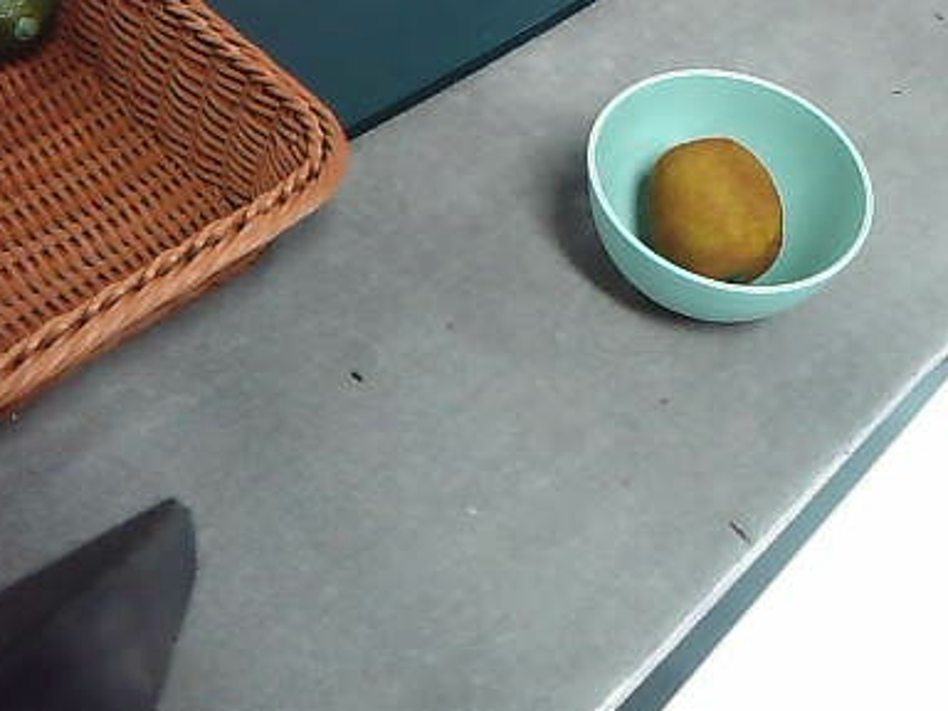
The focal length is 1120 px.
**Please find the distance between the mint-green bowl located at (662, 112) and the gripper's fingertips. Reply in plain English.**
The distance separating the mint-green bowl from the fingertips is 385 mm.

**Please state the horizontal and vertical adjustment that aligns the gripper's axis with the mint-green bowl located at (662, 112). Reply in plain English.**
The in-plane displacement from the gripper axis to the mint-green bowl located at (662, 112) amounts to 21 mm to the right and 43 mm down.

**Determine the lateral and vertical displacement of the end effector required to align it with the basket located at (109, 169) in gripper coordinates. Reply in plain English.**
The sideways and vertical offset from the gripper's axis to the basket located at (109, 169) is 207 mm to the left and 57 mm down.

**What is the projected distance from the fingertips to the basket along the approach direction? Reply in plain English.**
The approach depth from the fingertips to the basket is about 338 mm.

